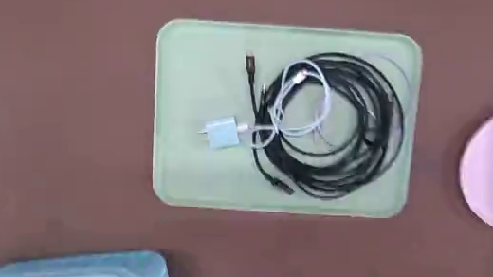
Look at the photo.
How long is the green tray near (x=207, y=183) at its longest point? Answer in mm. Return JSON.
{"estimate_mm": 383}
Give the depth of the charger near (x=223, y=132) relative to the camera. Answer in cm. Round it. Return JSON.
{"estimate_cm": 54}
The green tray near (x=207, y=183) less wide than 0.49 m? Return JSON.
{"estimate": true}
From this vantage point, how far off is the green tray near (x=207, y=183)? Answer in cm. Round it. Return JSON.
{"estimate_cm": 55}
